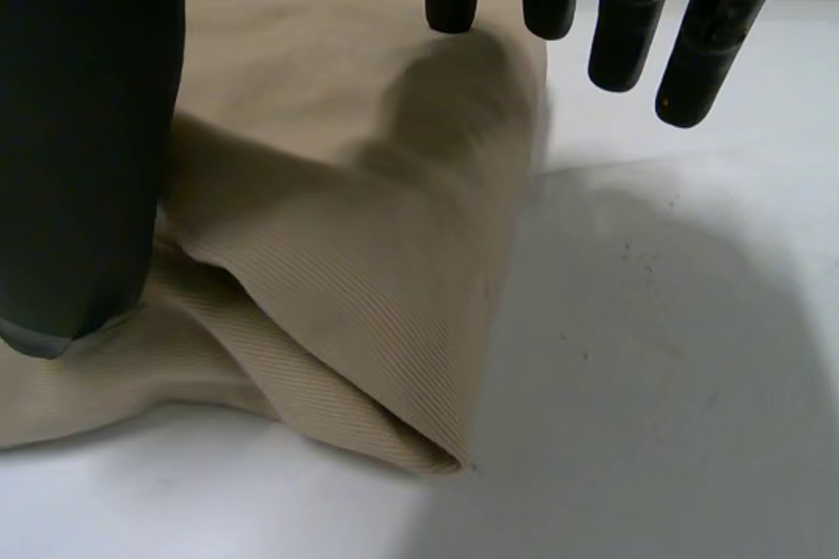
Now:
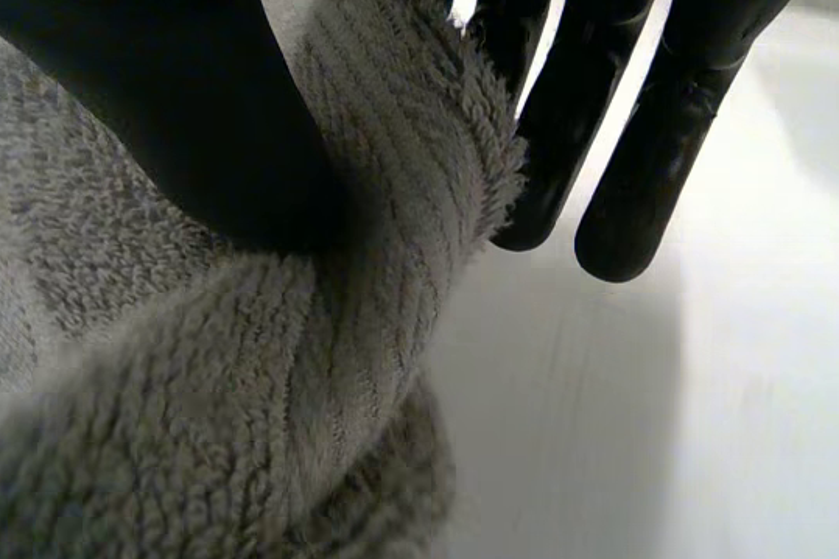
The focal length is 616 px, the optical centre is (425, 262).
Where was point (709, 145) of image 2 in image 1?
[785, 103]
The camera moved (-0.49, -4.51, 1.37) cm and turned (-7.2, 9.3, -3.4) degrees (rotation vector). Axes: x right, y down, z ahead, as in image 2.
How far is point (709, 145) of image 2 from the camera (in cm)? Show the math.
In image 1: (785, 103)
Lens distortion: small
Without the rotation = (785, 103) rotated by (7.2, -9.3, 3.4) degrees = (682, 52)
Shift in y = 52 − 145 = -93 px
Pixels from centre = 52 − 262 = -210 px
Depth = (focal length × move down − pixels from centre × move ahead) / shift = (616 × (-4.51) − (-210) × 1.37) / (-93) = (-2778.16 − (-287.7)) / (-93) = -2490.46 / (-93) = 26.8 cm
